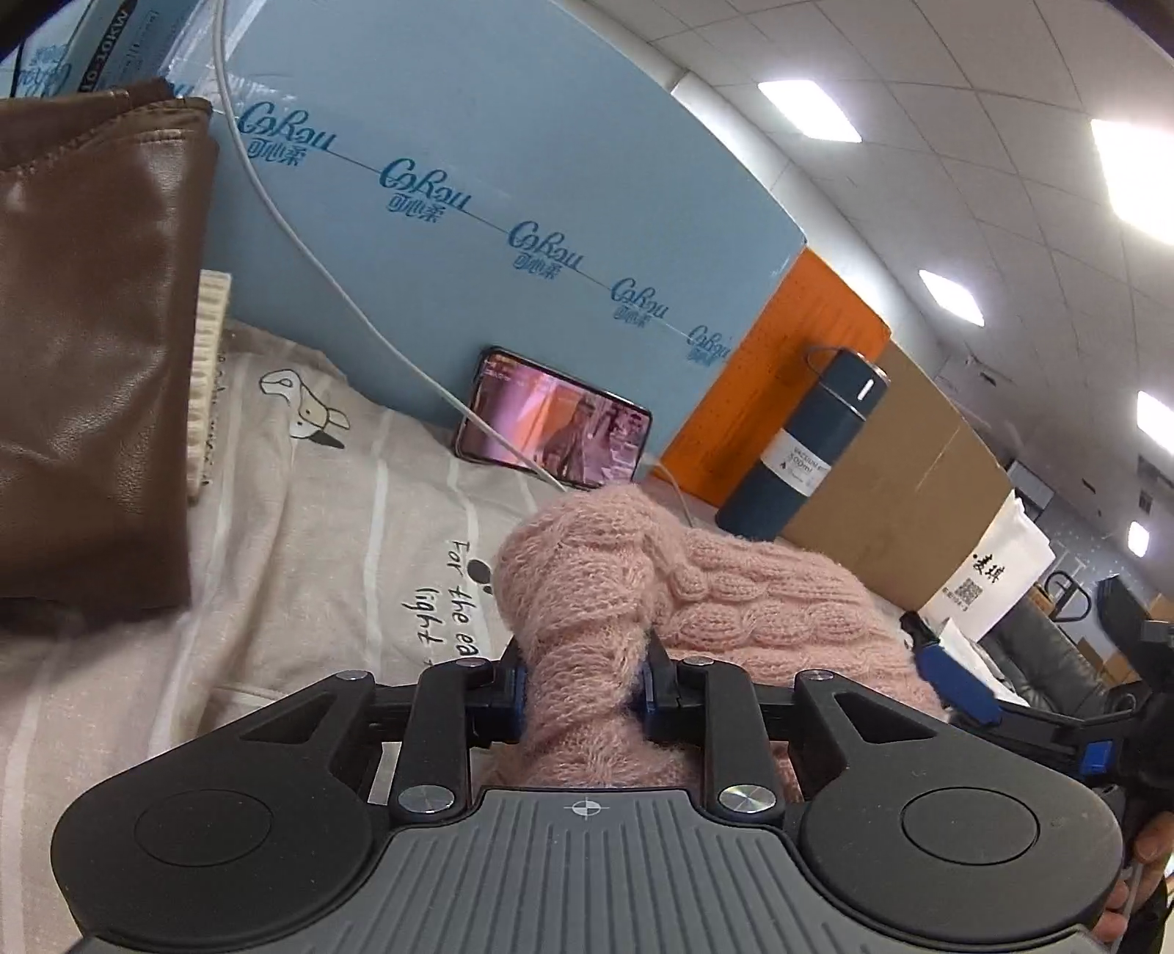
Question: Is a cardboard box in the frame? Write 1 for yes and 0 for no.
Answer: 1

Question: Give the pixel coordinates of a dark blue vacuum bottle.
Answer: [800, 448]

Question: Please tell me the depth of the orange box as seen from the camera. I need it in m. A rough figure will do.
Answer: 0.53 m

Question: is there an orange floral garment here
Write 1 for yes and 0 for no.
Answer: 0

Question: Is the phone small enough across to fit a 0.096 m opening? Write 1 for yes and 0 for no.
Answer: 1

